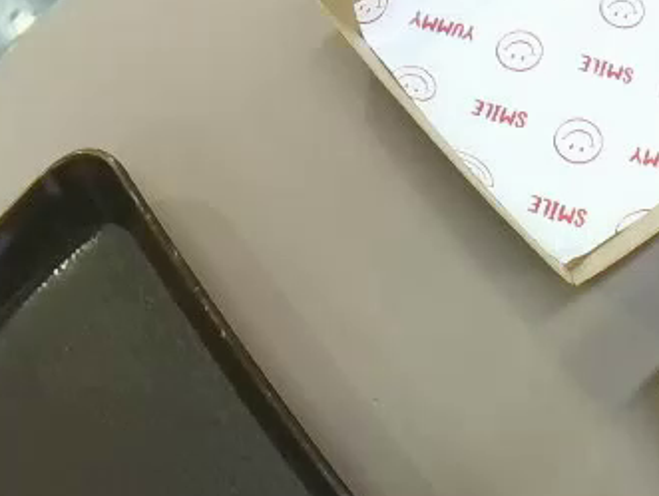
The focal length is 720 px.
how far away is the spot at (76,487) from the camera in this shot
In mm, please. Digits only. 266
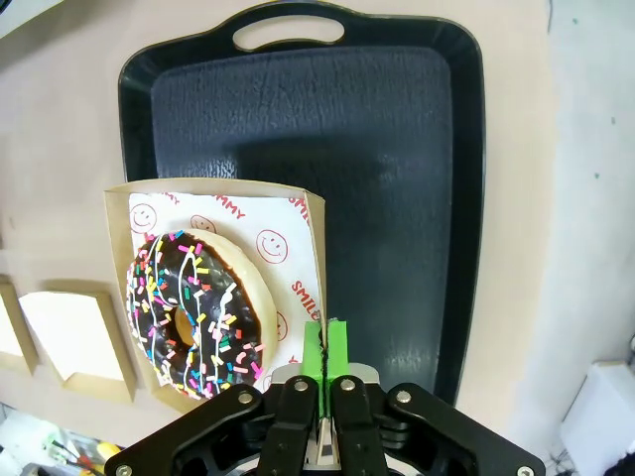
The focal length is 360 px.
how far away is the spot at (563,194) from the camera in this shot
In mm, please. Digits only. 1070
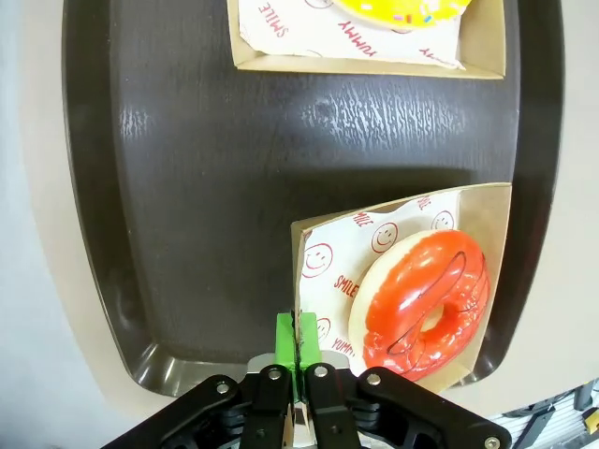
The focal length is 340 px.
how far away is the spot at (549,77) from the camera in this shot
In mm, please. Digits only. 148
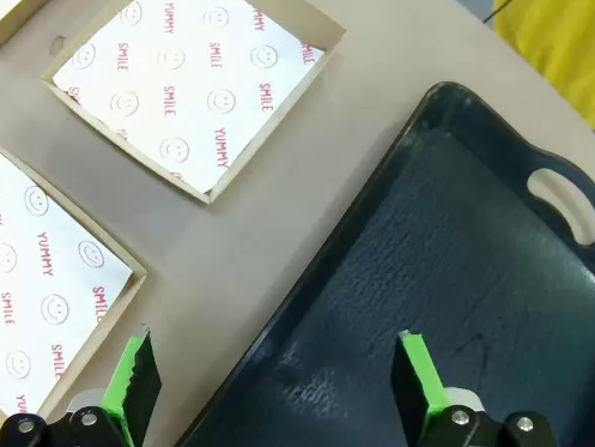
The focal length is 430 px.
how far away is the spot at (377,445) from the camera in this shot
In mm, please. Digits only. 244
